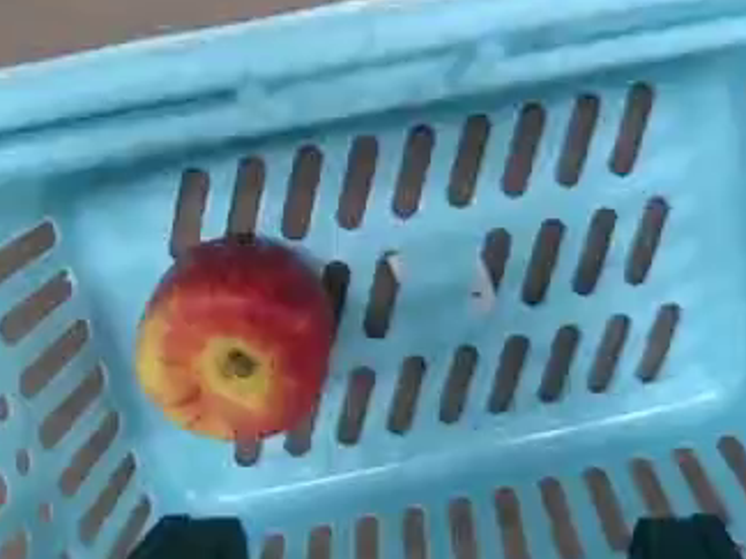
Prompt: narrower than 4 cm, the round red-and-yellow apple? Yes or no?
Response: No.

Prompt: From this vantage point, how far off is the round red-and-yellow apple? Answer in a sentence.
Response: I'd say 29.4 cm.

